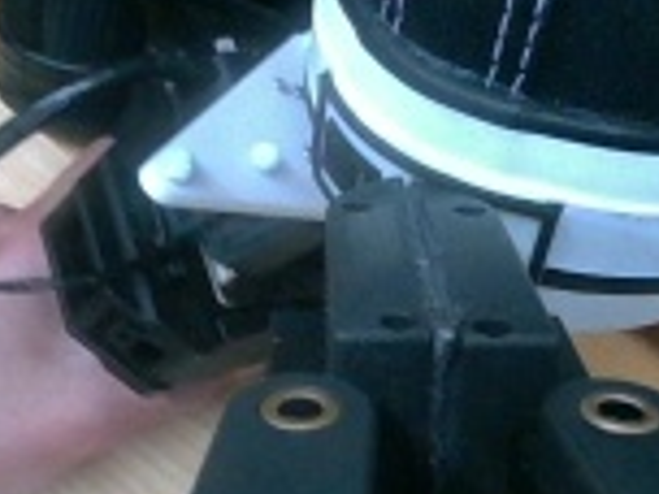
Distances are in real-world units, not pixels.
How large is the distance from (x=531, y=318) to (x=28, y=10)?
31.3cm

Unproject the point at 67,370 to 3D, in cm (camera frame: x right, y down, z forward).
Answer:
(-7.5, 3.5, 27.1)

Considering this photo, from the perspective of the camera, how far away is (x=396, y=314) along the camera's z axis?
84 millimetres

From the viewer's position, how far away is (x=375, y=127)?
148 mm

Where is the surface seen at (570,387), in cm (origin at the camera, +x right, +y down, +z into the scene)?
(2.0, 1.1, 7.7)

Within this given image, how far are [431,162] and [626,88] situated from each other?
3.0cm

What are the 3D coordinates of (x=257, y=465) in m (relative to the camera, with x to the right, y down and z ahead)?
(-0.005, 0.016, 0.068)

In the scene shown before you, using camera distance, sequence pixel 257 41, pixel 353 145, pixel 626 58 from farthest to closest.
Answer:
pixel 257 41
pixel 353 145
pixel 626 58

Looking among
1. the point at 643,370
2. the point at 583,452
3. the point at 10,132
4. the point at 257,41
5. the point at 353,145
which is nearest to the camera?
the point at 583,452

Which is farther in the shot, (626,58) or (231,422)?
(626,58)

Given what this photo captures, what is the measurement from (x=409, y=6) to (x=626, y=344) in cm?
24.1

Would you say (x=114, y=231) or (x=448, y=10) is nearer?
(x=448, y=10)

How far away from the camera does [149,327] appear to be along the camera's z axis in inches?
9.58

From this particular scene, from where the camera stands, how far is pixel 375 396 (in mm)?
82

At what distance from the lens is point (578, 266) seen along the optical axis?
0.14 meters

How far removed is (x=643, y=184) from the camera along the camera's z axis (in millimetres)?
134

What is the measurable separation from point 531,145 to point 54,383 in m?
0.18

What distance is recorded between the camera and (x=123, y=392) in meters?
0.28

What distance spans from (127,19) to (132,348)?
15.0 centimetres

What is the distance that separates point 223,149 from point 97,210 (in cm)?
6.0

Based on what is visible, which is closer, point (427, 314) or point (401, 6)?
point (427, 314)

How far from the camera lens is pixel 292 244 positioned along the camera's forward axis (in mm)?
245

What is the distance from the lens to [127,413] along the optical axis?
282 mm
